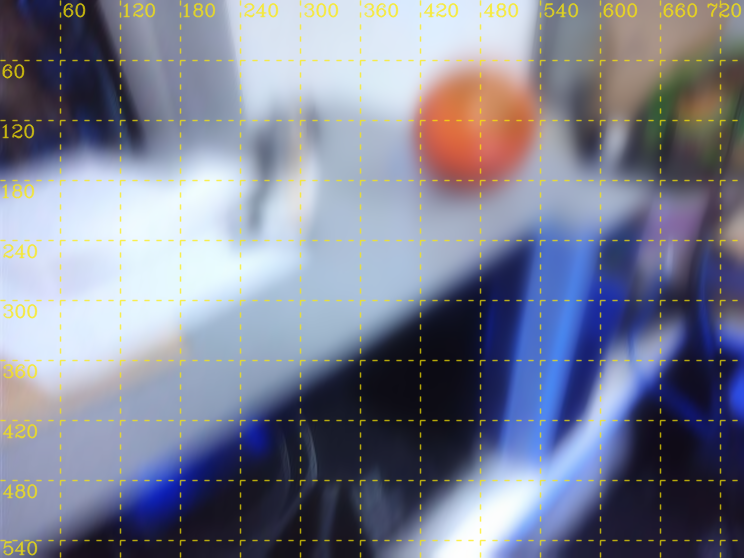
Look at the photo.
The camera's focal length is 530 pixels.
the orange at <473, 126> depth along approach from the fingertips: 241 mm
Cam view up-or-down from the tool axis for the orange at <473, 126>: up
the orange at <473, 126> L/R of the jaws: right
